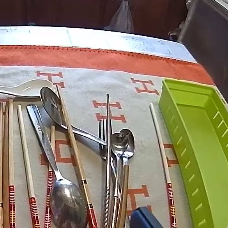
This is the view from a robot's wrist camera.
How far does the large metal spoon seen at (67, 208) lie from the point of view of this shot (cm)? 23.8 centimeters.
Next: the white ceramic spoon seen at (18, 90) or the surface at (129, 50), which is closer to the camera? The white ceramic spoon seen at (18, 90).
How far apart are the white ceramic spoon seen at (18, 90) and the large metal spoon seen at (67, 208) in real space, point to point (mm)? 203 millimeters.
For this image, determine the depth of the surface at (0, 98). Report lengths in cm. 33.9 centimeters.
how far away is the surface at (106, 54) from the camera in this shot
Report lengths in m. 0.494 meters.
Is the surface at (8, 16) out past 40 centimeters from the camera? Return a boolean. True
